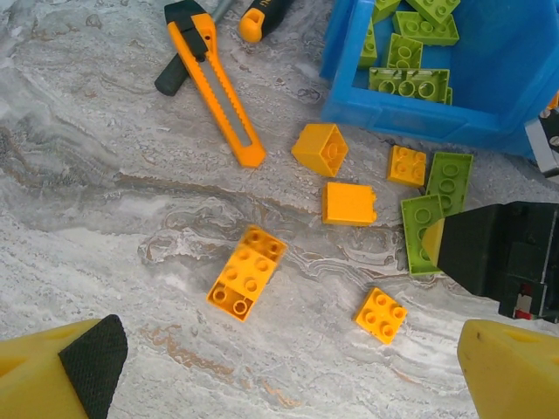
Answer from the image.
[INFO] the orange utility knife near [218, 87]–the long orange lego near [247, 273] distance: 157 millimeters
[INFO] the spot at pixel [251, 356]–the spot at pixel [378, 243] distance: 136 millimeters
[INFO] the spot at pixel [419, 92]–the spot at pixel [489, 302] distance: 189 millimeters
